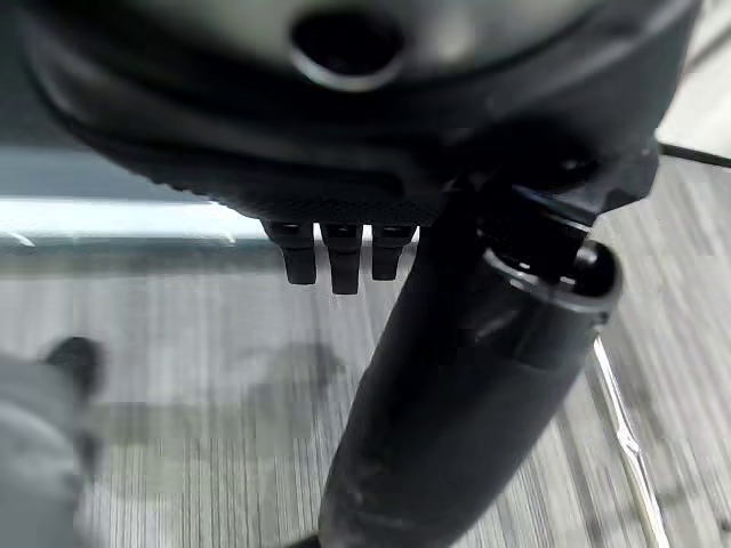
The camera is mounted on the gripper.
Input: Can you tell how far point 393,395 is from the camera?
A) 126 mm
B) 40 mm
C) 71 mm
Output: C)
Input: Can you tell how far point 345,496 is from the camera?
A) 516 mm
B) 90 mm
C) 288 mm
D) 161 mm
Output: B)
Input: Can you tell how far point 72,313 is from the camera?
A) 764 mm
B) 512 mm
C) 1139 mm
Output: B)
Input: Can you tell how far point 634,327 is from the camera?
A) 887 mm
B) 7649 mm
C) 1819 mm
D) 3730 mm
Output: A)
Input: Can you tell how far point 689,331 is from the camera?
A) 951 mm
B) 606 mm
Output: A)
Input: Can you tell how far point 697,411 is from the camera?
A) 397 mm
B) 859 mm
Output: B)
